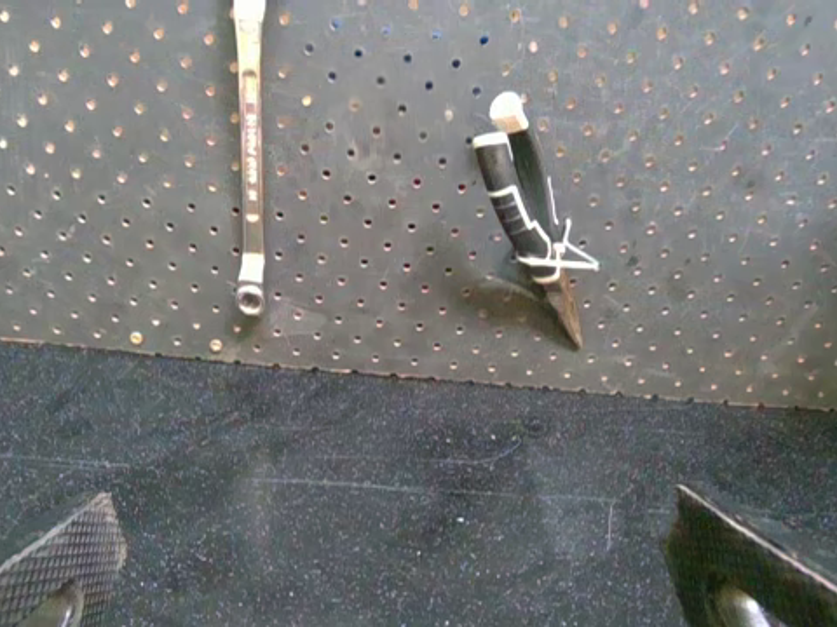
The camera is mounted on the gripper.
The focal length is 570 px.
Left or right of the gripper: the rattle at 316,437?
not in frame
